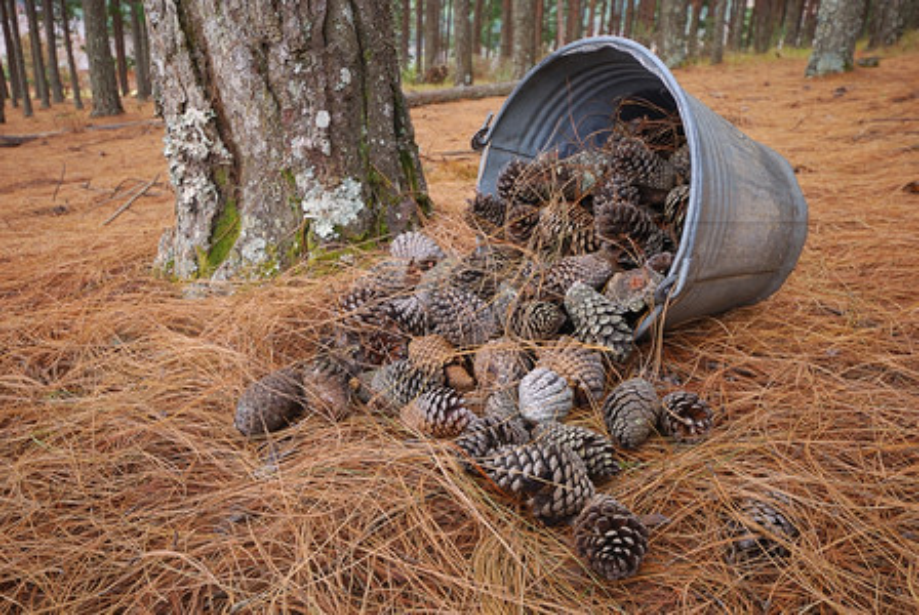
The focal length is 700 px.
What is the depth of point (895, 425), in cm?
59.0
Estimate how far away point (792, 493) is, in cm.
53.5
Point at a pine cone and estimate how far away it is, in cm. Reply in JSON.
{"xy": [542, 478], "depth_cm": 51.5}
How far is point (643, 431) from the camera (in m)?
0.592
